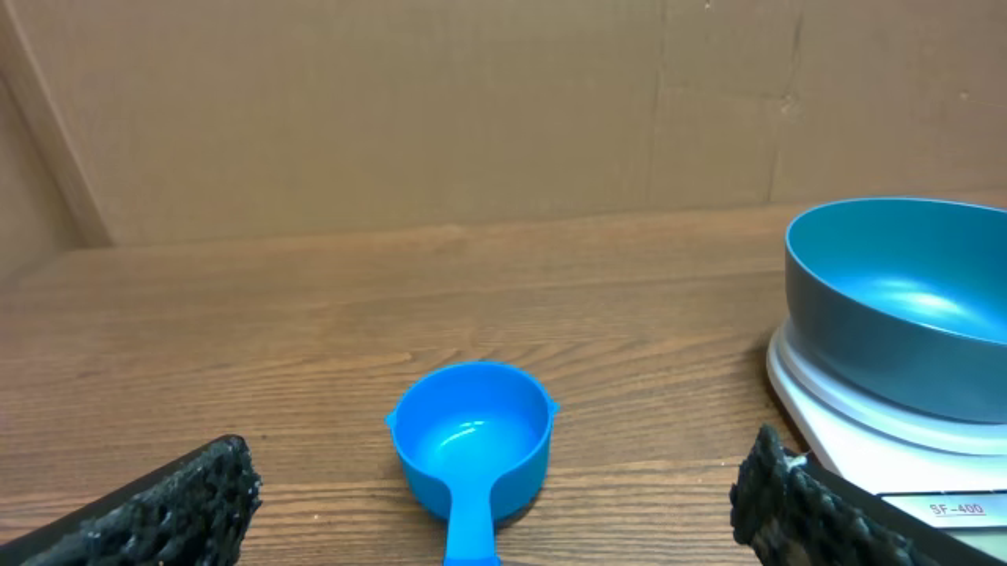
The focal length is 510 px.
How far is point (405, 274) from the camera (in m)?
0.516
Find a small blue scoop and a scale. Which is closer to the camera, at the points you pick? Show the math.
Small blue scoop: pixel (469, 418), depth ≈ 31.9 cm
Scale: pixel (921, 458), depth ≈ 25.9 cm
Comparison: 25.9 < 31.9
Answer: scale
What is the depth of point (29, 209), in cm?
58.4
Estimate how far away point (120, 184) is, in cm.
59.4
